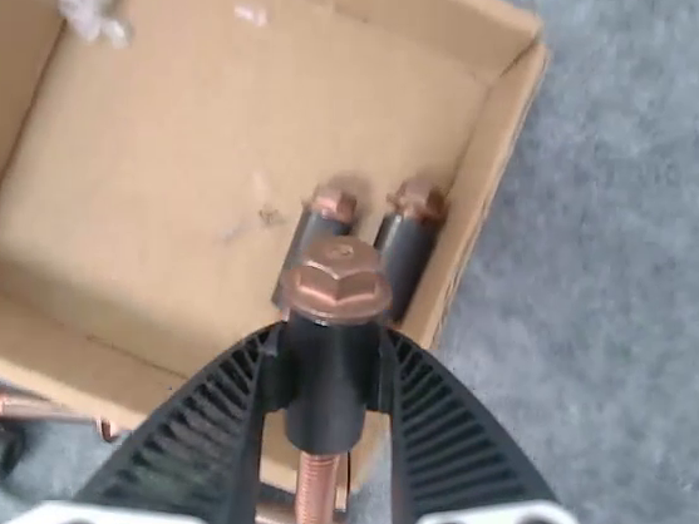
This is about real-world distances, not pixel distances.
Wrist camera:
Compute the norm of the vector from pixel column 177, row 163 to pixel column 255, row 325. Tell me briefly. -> Around 6.4 cm, point to point.
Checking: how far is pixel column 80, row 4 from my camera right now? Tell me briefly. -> The camera is 19.6 cm from pixel column 80, row 4.
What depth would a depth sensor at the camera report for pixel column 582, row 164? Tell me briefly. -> Depth: 20.4 cm.
